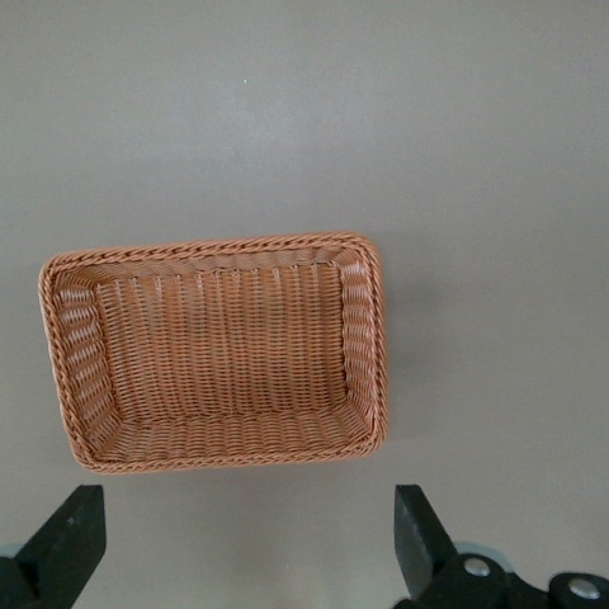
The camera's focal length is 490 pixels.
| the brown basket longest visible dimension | 342 mm |
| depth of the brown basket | 486 mm |
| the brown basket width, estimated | 239 mm |
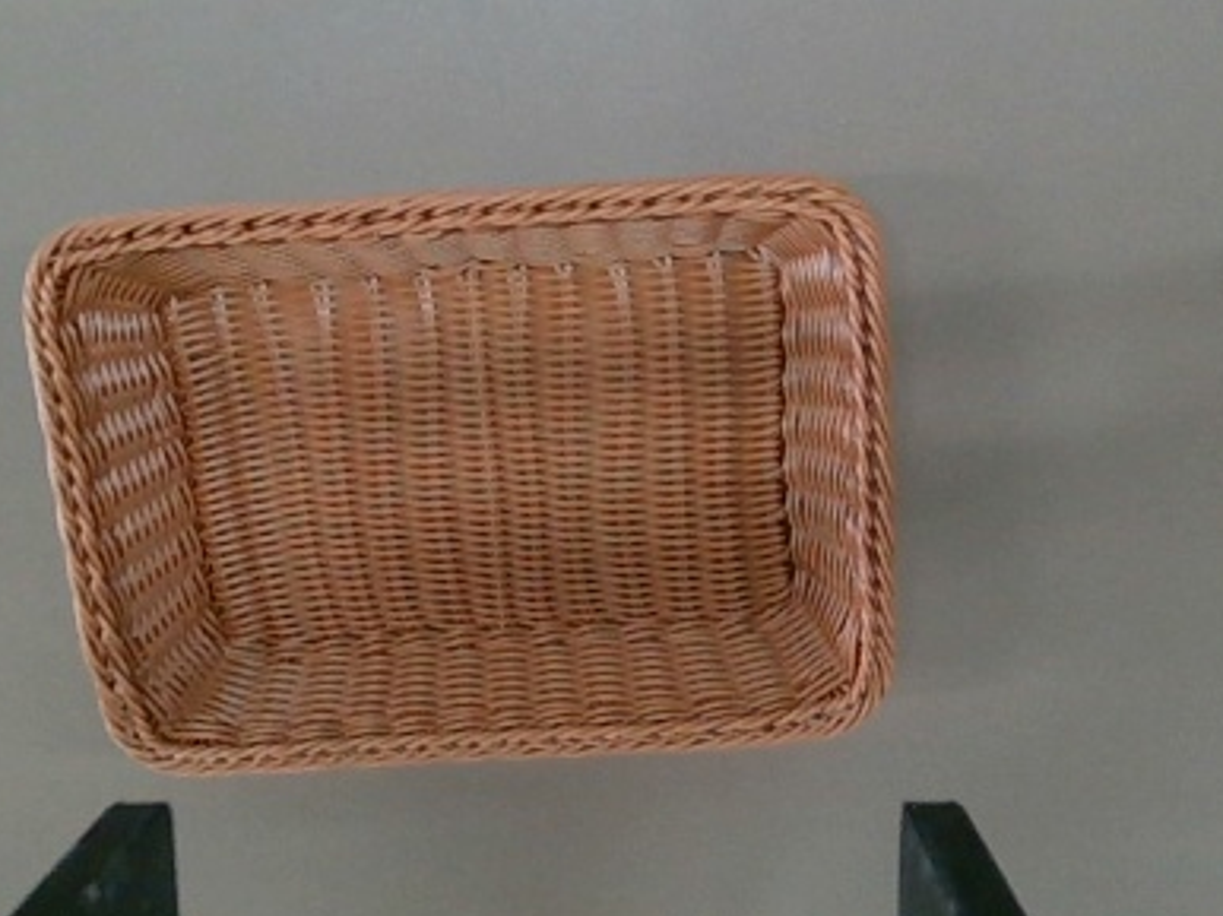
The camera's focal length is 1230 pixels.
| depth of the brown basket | 499 mm |
